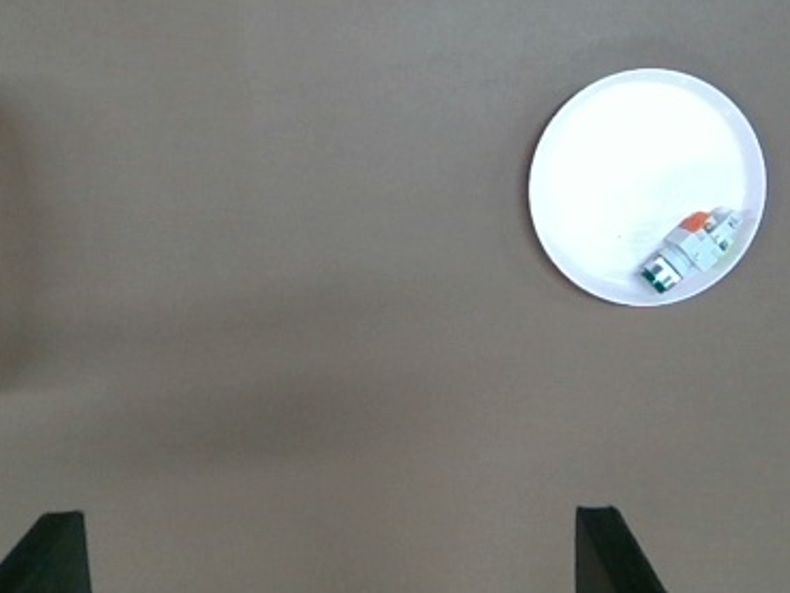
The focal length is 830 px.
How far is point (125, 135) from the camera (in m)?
0.66
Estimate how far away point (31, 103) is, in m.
0.66
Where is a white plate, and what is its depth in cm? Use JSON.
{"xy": [649, 146], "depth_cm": 65.0}
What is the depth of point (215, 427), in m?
0.68
